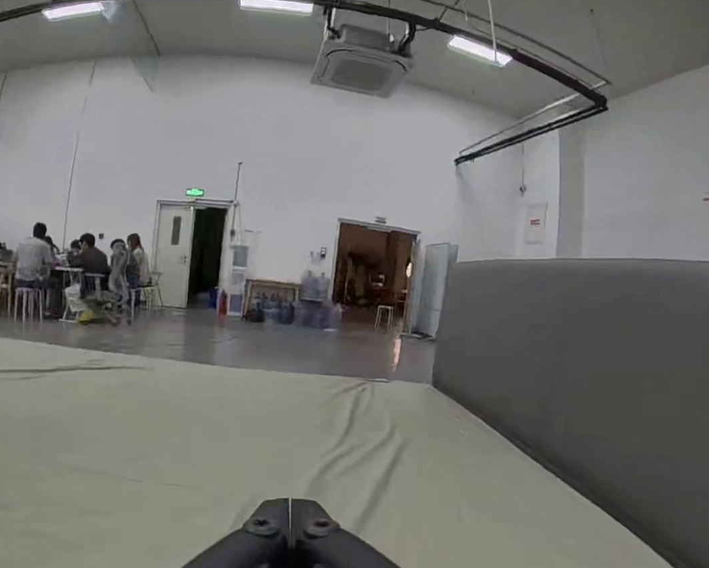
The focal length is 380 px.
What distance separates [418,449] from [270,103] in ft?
24.489

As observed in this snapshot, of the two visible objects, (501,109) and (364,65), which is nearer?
(364,65)

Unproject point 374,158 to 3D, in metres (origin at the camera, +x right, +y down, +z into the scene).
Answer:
(0.459, -2.501, 7.473)

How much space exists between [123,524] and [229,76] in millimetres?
8047

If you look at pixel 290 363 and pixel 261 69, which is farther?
pixel 261 69

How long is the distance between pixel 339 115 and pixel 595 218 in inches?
214.31

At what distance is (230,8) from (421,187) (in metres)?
4.940

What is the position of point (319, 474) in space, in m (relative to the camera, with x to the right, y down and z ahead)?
(-0.059, 0.360, 0.659)

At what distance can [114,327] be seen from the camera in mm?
4147

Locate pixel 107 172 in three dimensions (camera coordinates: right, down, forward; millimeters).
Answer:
(-4670, -2345, 6194)

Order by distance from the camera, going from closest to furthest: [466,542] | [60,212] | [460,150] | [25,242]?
[466,542]
[25,242]
[60,212]
[460,150]

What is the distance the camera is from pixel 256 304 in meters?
6.448

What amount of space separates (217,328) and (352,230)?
363.4 cm

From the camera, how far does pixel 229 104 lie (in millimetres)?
6746

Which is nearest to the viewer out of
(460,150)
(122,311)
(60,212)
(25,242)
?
(25,242)

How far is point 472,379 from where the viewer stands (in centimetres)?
120.3

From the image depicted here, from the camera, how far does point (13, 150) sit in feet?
18.270

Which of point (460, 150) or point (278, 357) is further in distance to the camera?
point (460, 150)

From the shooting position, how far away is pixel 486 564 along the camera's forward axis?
1.439ft

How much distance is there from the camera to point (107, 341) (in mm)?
3418

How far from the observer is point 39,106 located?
5690 millimetres

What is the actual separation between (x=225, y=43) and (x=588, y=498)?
8.109m

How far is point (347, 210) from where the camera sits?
7374 mm
